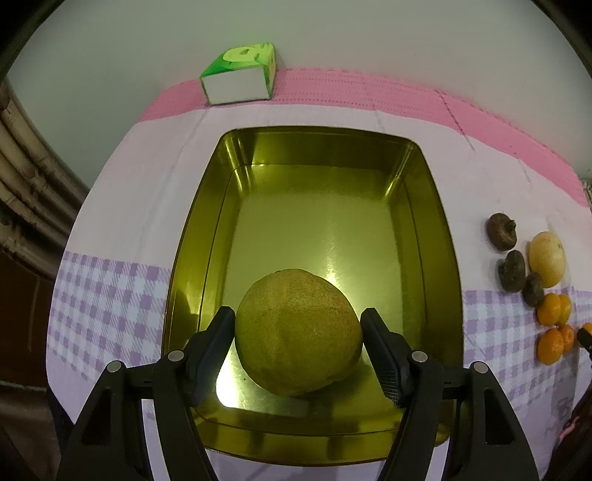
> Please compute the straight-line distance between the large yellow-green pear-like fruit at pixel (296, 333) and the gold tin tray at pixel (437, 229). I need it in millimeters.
123 mm
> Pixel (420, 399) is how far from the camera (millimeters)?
50 mm
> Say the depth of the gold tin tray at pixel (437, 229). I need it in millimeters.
139 mm
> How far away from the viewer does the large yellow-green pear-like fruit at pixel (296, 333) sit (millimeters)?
82 mm
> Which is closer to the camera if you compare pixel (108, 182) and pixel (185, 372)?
Pixel (185, 372)
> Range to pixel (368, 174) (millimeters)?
203 mm
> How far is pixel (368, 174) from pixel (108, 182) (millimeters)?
324 mm
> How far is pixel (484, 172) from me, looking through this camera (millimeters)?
213 mm
